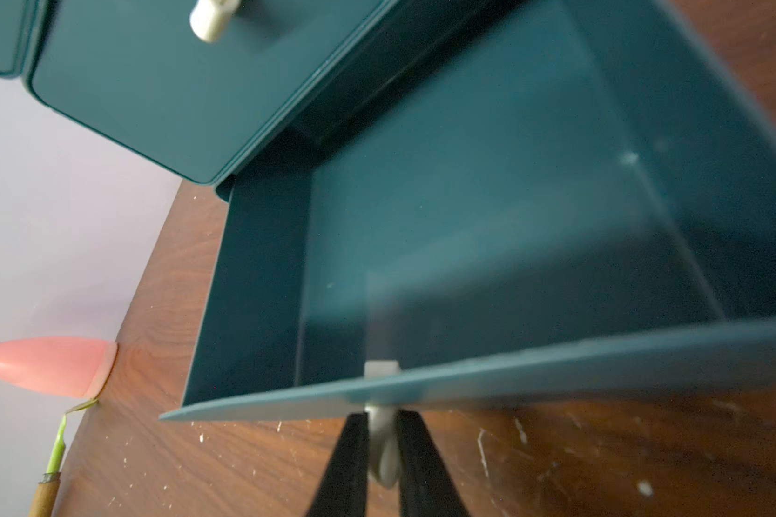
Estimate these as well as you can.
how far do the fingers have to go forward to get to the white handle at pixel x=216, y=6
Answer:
Around 52 millimetres
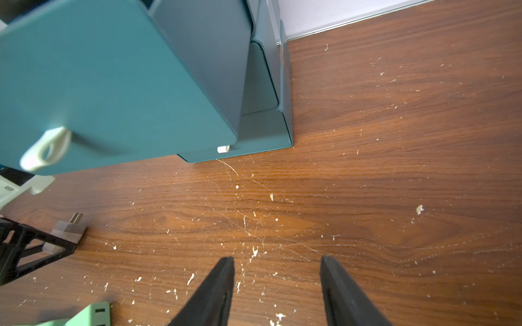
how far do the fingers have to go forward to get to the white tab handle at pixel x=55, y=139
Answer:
Around 21 millimetres
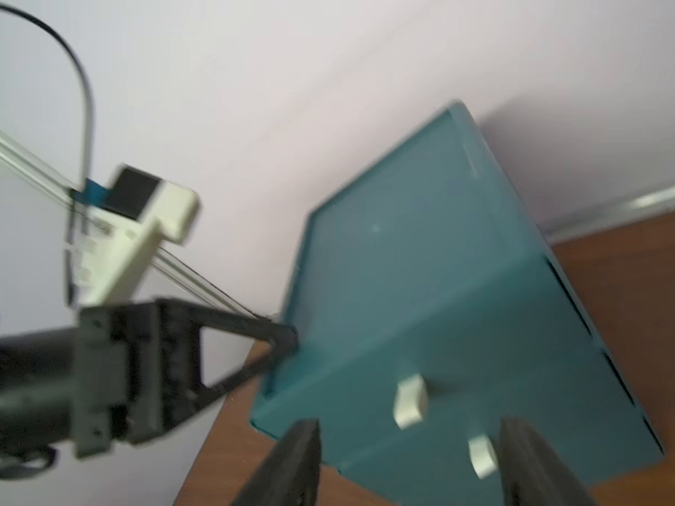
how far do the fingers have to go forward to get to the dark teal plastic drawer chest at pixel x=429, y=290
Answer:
Around 85 millimetres
